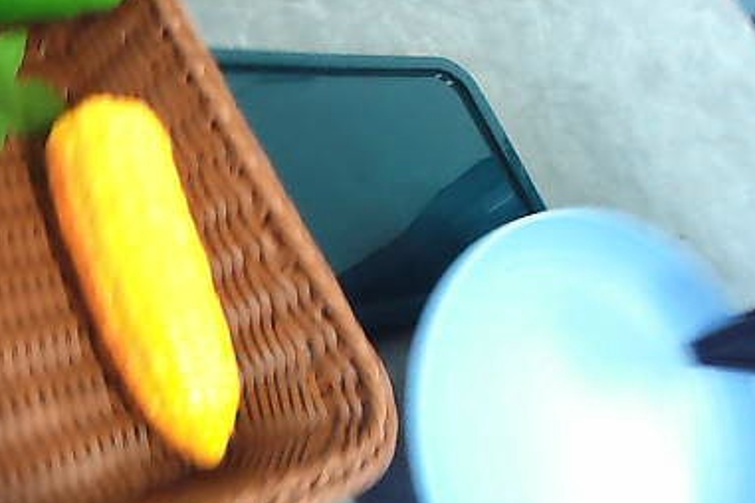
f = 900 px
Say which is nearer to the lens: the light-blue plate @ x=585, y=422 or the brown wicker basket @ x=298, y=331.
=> The brown wicker basket is closer.
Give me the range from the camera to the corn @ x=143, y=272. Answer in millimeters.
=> Roughly 313 millimeters from the viewpoint.
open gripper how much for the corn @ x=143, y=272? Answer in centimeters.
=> roughly 4.7 centimeters
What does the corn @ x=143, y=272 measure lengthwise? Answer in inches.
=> 5.6 inches, roughly.
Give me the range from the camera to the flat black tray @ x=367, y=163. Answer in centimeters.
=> Roughly 49.3 centimeters.
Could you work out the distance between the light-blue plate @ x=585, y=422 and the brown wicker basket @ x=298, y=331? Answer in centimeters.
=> Straight line: 17.2 centimeters.
